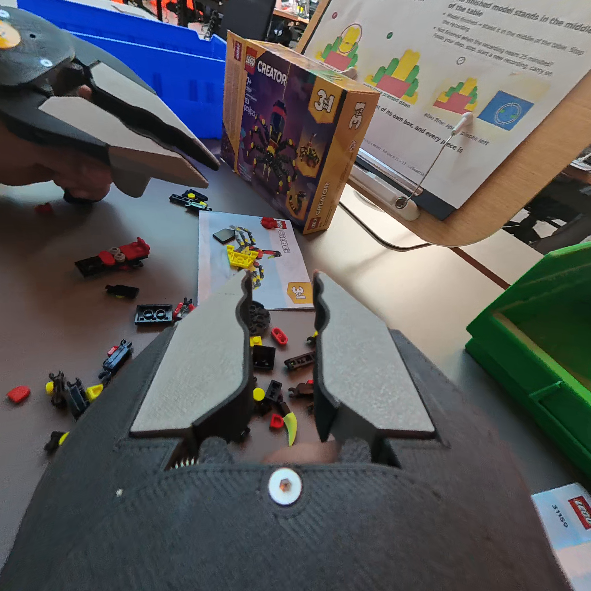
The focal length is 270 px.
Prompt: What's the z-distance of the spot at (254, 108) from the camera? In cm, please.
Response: About 30.6cm

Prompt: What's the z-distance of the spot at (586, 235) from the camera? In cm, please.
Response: About 138.5cm

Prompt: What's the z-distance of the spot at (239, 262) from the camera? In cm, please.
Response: About 25.1cm

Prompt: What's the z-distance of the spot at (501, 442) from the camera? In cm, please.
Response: About 6.3cm

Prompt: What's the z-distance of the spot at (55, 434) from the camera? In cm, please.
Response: About 13.2cm

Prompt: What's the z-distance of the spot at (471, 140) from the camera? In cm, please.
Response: About 25.7cm

